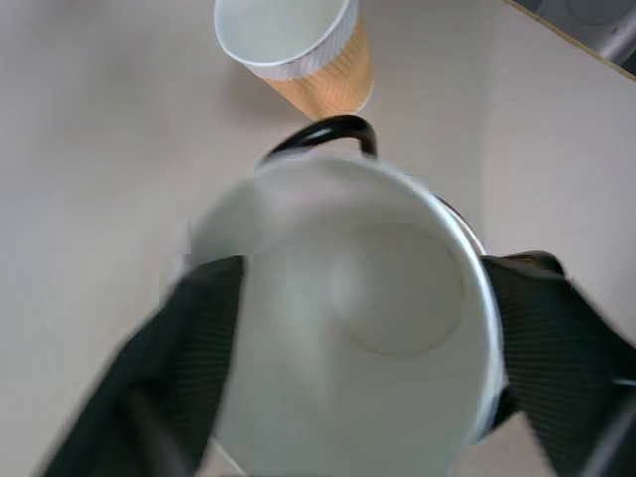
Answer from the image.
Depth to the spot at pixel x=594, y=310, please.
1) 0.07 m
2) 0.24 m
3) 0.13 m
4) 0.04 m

1

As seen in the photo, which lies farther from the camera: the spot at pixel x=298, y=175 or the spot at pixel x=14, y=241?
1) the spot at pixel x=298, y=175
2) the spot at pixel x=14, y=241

2

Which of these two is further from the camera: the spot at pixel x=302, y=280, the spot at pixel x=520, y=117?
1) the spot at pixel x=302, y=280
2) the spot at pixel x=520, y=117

2

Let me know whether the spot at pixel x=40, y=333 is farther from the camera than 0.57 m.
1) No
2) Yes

1

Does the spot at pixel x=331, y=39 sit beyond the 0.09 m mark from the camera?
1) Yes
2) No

1

